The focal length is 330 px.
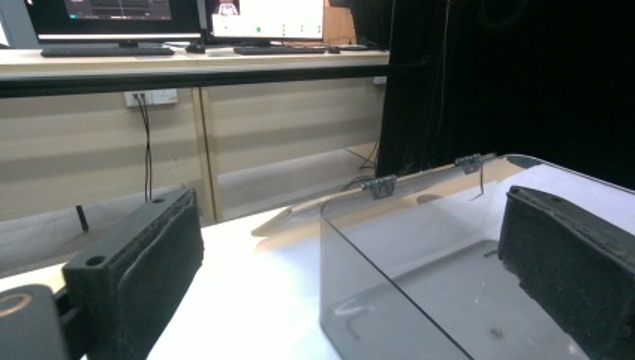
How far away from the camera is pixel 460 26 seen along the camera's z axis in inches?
49.36

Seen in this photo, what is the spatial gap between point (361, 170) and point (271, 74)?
126.7 centimetres

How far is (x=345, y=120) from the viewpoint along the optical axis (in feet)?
5.642

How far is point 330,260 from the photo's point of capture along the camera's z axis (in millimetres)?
205

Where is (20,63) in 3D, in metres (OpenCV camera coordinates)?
(-0.862, -0.337, 0.935)

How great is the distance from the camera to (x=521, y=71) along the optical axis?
1.222 m

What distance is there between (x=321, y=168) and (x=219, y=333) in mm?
1962

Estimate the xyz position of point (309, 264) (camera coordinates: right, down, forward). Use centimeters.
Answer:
(-0.8, 7.9, 30.5)

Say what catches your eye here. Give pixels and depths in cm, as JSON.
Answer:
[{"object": "counter", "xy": [186, 60], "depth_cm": 119.4}]

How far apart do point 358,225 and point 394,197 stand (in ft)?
0.122

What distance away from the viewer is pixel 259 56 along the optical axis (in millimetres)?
1389

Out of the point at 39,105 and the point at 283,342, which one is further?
the point at 39,105

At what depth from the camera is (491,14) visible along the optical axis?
49.50 inches

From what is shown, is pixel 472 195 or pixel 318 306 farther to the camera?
pixel 472 195

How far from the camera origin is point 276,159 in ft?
5.268

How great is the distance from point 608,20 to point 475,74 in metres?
0.447

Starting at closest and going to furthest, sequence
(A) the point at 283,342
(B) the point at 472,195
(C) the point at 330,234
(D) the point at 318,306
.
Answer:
(C) the point at 330,234 → (A) the point at 283,342 → (D) the point at 318,306 → (B) the point at 472,195

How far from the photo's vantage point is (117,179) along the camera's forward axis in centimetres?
122.4
